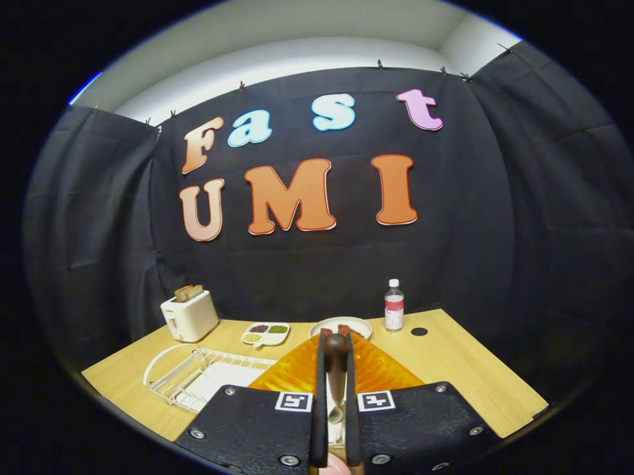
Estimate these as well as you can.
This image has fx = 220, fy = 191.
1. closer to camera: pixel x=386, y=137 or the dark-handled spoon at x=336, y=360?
the dark-handled spoon at x=336, y=360
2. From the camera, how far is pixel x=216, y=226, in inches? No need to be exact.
33 inches
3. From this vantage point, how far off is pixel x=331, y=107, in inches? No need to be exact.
30 inches
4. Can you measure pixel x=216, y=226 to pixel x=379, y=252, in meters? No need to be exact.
0.65 meters
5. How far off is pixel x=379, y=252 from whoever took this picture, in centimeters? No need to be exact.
74 centimeters
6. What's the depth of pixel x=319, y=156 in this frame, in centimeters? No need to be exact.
76 centimeters
